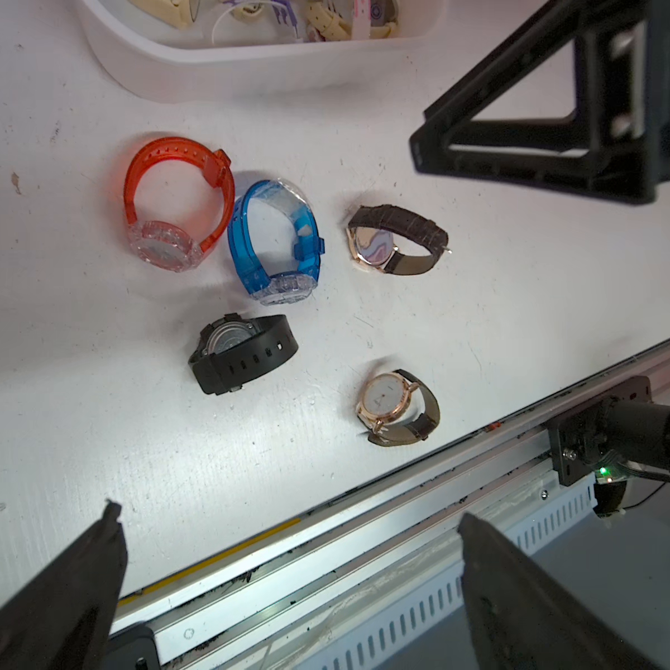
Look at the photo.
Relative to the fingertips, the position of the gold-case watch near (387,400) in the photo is higher.
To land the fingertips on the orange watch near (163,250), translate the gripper 7.0 cm left, 2.9 cm up and 14.6 cm forward.
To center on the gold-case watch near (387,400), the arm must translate right.
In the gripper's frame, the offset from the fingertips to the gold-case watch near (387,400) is 7.4 cm right, 8.2 cm down and 16.4 cm forward.
